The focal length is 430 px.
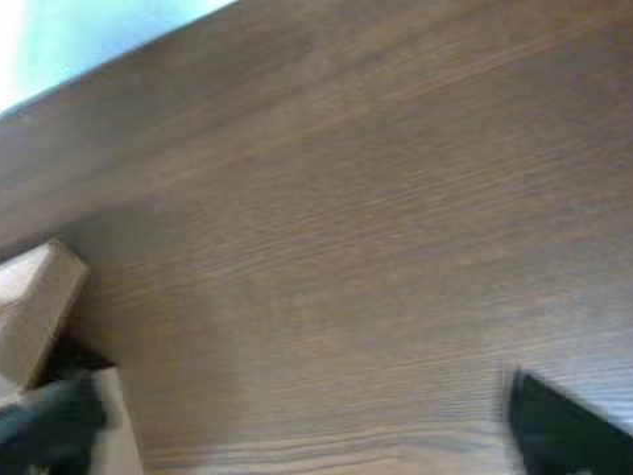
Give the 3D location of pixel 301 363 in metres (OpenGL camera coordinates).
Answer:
(-0.013, -0.106, -0.359)

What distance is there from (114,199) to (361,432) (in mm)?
317

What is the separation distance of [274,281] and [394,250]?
106 mm

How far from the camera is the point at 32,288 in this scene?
34.1 cm

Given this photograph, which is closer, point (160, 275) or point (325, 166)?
point (325, 166)

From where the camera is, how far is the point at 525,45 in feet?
1.07

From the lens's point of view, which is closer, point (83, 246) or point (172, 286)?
point (172, 286)

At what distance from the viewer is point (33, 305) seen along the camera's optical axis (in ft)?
1.10

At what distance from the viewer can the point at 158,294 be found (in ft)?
1.31

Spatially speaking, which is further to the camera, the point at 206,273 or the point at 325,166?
the point at 206,273

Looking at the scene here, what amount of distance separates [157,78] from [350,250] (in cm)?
25.6

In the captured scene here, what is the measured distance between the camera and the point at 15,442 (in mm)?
63

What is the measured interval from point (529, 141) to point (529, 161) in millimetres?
15

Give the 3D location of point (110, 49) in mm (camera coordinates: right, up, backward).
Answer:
(-208, 189, -424)

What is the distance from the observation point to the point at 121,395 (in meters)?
0.40

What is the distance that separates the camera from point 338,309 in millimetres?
354

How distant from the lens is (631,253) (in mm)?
301
